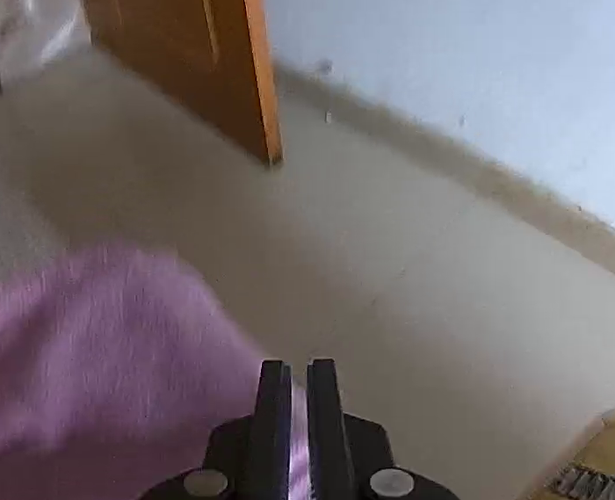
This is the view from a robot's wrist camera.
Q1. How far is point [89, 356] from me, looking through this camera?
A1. Roughly 6.5 in

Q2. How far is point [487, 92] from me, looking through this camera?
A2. Roughly 39.8 in

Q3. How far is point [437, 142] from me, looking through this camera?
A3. Roughly 46.2 in

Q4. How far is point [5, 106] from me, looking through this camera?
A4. Roughly 61.7 in

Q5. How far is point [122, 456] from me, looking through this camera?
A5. Roughly 5.7 in

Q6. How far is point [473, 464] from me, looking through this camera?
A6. Roughly 31.5 in

